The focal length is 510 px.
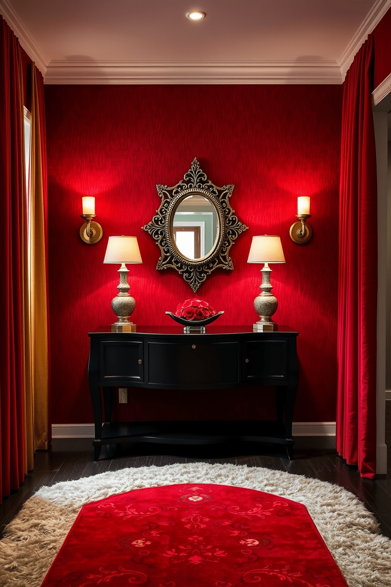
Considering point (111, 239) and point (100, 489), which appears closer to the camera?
point (100, 489)

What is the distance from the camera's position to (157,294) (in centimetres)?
399

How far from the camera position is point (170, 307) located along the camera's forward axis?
3996 millimetres

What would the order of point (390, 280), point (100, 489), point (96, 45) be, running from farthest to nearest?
point (390, 280) → point (96, 45) → point (100, 489)

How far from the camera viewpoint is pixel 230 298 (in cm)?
399

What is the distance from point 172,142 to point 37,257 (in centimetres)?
134

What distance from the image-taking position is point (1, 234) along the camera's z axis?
112 inches

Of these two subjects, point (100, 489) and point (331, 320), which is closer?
point (100, 489)

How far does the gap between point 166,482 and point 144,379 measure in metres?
0.70

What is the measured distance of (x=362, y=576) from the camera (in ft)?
6.90

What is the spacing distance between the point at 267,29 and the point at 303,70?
70 centimetres

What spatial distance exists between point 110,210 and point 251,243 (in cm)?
112

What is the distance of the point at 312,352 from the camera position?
13.1 ft

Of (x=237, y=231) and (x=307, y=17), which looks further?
(x=237, y=231)

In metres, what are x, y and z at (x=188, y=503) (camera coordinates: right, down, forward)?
(-0.04, 1.15, 2.80)

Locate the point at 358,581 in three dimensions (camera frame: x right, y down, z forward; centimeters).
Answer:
(66, 117, 207)

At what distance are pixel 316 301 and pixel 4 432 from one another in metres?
2.41

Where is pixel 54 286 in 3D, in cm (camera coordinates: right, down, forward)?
(-109, -5, 396)

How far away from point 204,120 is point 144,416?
2330 mm

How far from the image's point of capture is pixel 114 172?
395 cm

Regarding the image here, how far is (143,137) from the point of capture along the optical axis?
12.9 feet

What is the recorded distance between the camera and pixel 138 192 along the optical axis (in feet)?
13.0

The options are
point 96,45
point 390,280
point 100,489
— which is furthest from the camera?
point 390,280
